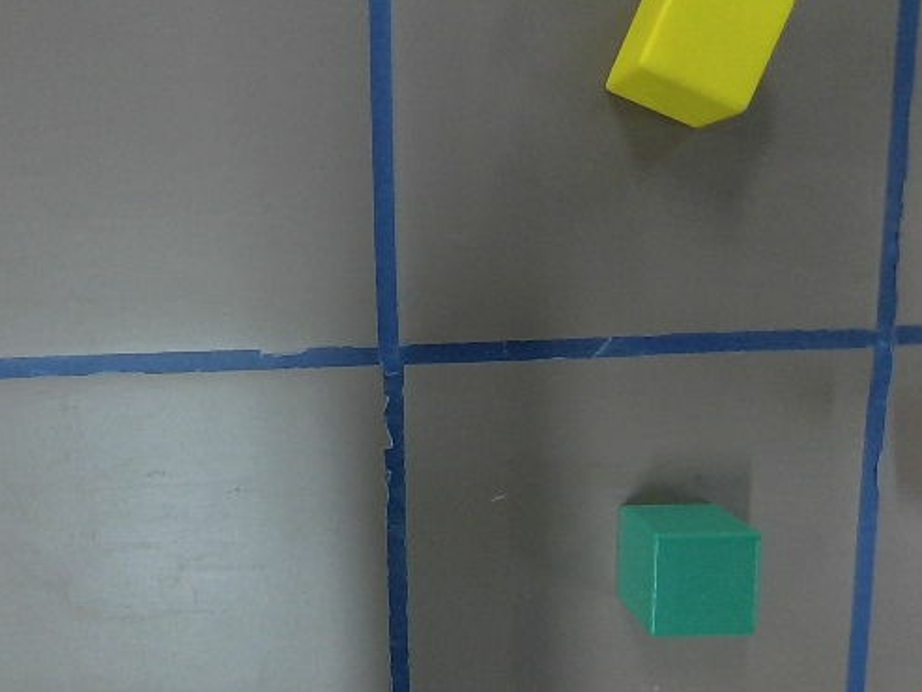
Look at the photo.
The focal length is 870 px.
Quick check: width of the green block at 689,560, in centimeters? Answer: That'd be about 6.5 centimeters.
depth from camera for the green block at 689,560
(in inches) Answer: 15.4 inches from the camera.
